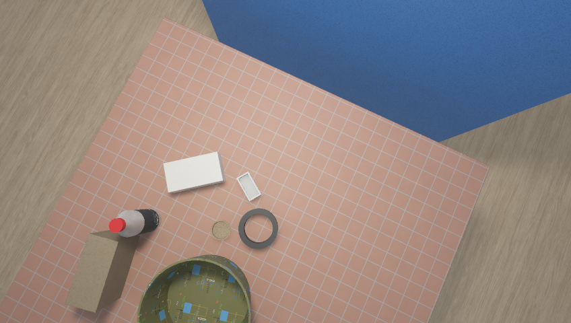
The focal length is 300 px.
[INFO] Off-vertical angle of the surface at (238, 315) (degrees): 90°
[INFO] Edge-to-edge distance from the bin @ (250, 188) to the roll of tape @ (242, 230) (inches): 0.9 inches
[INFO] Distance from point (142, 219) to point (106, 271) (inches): 5.5 inches
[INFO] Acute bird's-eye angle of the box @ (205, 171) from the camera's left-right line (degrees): 13°
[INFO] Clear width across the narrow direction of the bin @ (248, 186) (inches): 1.1 inches
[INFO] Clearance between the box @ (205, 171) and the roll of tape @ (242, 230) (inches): 4.0 inches
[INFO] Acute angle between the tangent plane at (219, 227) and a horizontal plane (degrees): 0°
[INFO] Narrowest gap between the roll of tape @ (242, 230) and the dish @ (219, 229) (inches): 0.9 inches
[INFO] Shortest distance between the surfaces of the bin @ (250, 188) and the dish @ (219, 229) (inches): 3.2 inches
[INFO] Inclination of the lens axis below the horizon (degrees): 83°
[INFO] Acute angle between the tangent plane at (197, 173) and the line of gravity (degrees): 90°
